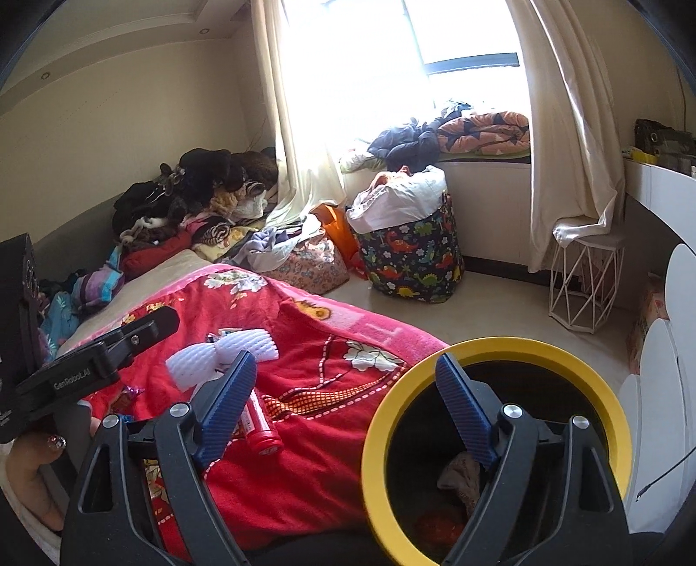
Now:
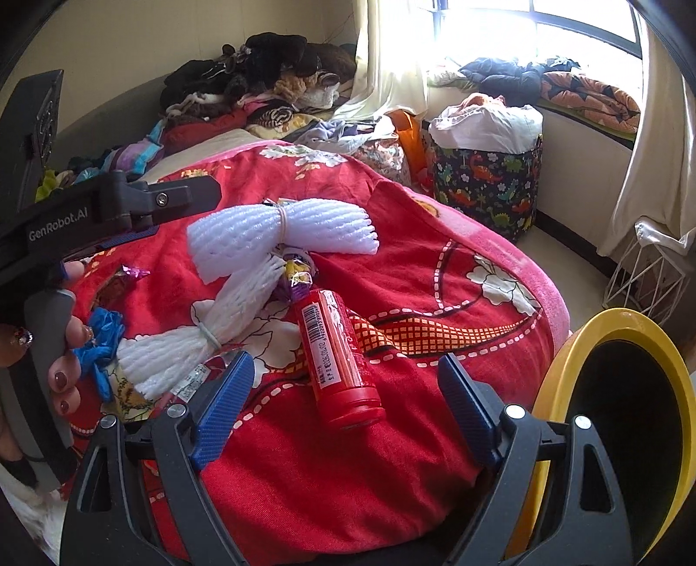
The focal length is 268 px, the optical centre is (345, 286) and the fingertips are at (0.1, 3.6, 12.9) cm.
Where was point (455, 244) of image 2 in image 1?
[333, 337]
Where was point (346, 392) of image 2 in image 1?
[257, 433]
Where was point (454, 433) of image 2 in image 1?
[335, 453]
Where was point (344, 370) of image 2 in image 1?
[256, 423]
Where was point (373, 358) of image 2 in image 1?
[280, 419]
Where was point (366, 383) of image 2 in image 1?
[271, 429]
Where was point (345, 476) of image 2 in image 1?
[272, 483]
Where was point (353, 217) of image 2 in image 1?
[258, 339]
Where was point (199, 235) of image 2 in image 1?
[173, 366]
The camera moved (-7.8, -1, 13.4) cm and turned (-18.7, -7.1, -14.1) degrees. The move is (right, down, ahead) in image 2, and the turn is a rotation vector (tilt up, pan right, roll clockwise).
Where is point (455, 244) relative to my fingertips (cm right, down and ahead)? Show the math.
In image 1: (333, 337)
Lens distortion: too large to triangulate
Estimated depth ≈ 23.8 cm
Right of the camera ≈ 10.5 cm
Down from the camera ≈ -4.0 cm
From the fingertips = (right, down, depth) - fingertips = (10.5, -4.0, 23.8) - (0.1, 3.6, 12.9) = (10.4, -7.6, 10.9) cm
Between the fingers? no
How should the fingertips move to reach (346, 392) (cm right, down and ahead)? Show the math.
In image 1: (257, 433)
Lens distortion: too large to triangulate
Estimated depth ≈ 12.5 cm
Right of the camera ≈ 0.0 cm
Down from the camera ≈ 5.2 cm
From the fingertips = (right, down, depth) - fingertips = (0.0, 5.2, 12.5) - (0.1, 3.6, 12.9) = (-0.1, 1.6, -0.4) cm
Between the fingers? maybe
